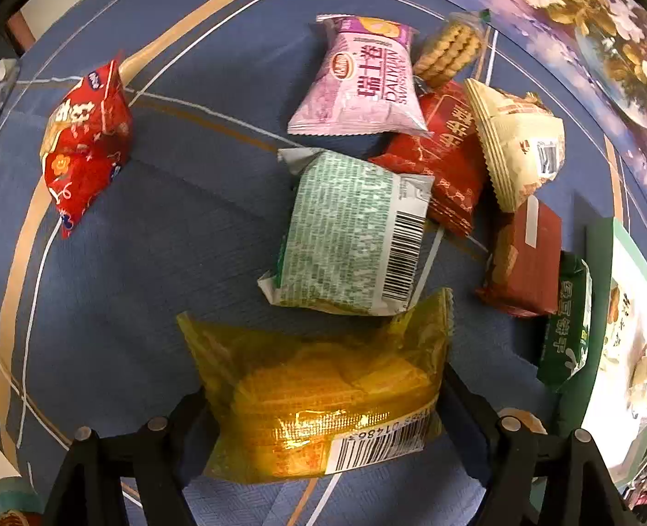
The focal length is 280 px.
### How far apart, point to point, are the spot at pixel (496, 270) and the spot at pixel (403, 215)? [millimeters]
62 mm

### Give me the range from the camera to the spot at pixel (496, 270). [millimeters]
120 mm

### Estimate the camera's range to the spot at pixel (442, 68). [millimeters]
118 mm

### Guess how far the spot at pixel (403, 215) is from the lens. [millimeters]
103 mm

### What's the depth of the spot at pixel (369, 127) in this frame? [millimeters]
120 mm

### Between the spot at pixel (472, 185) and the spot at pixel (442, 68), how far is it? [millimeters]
69 mm

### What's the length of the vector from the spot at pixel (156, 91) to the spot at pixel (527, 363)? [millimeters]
287 mm

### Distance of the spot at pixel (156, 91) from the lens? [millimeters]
132 mm

